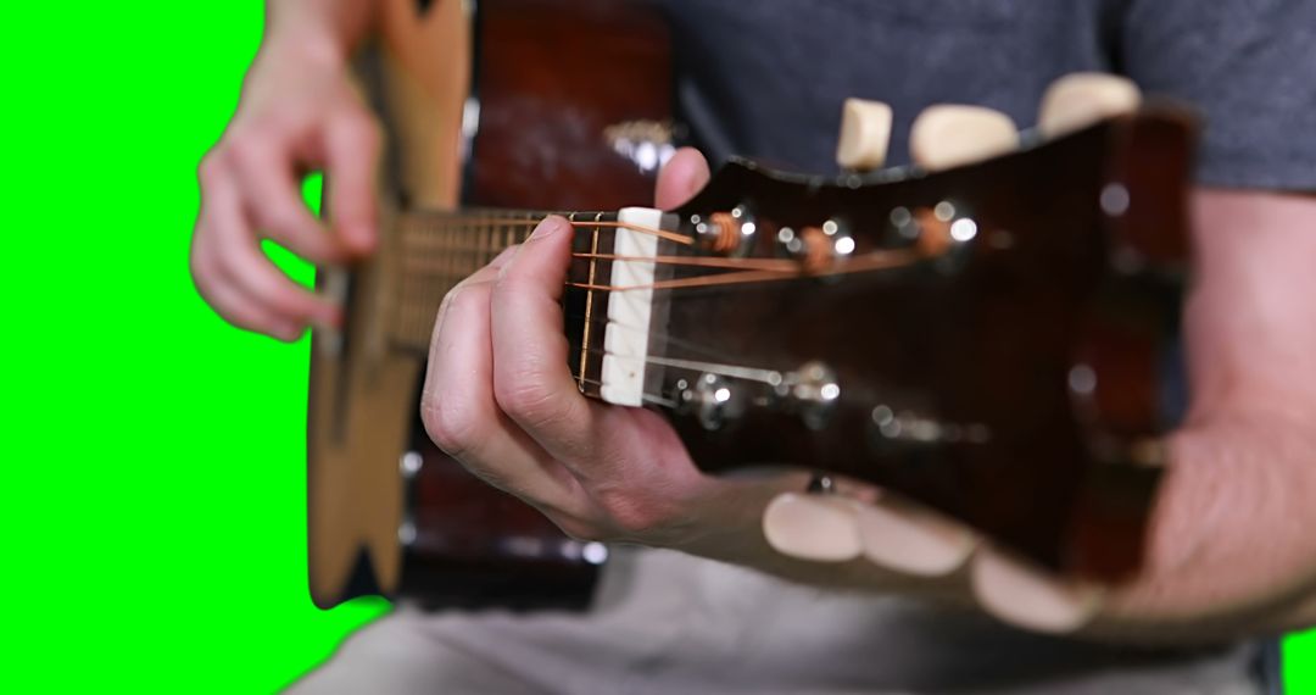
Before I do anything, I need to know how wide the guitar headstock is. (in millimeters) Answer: 65 mm
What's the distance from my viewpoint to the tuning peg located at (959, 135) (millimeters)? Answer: 285 mm
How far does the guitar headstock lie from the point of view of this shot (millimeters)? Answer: 289 mm
